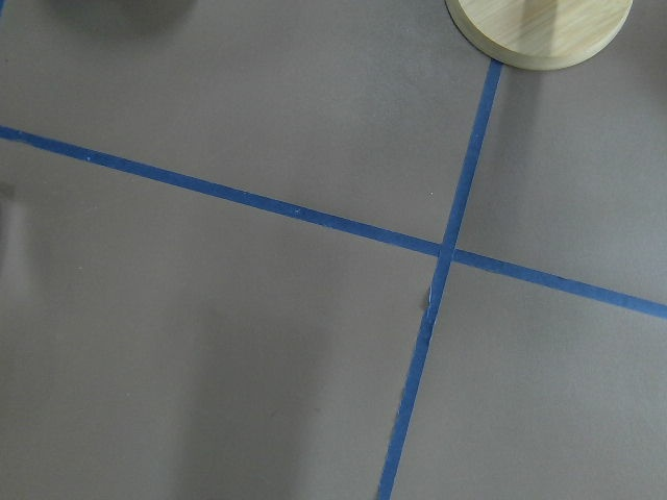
Tell me the distance from the camera to the wooden disc at 542,26. Give it in millimeters.

376 mm

Estimate how far from the lens the spot at pixel 381,90 is. Give it in millimeters.

383 mm

How far into the scene is the spot at pixel 631,138, counting from the camera? Give it in millimeters.

377 mm

what depth is the spot at pixel 367,245 at
Give it in millimeters.

370 mm

does the camera sit more than 200 mm from the spot at pixel 576,86

yes

From where this photo was taken, how far away is the spot at pixel 467,325? Give it in millimeters.

363 mm

From the camera, how far is the spot at pixel 376,458? Give it in millimeters.

354 mm

